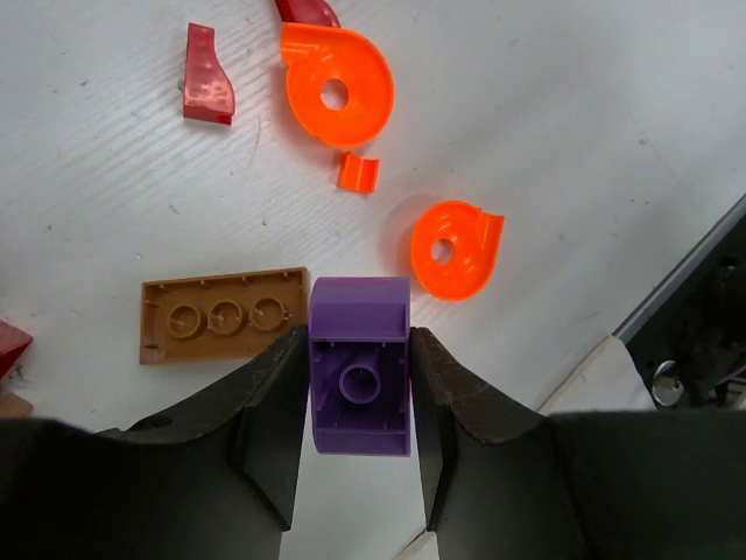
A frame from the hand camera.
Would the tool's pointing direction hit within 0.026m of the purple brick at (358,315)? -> yes
